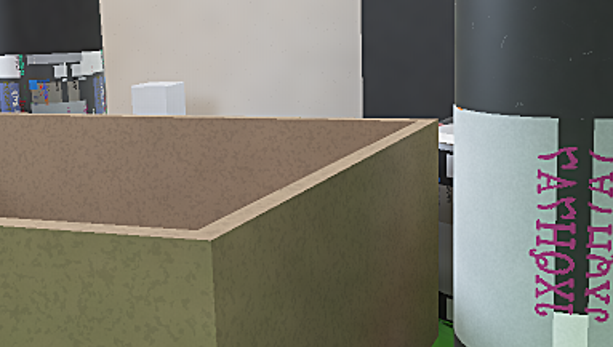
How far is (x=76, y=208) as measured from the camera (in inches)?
21.59

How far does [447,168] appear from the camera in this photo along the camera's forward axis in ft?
1.57

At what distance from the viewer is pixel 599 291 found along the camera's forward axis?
0.705 ft

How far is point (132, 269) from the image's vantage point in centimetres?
23.7
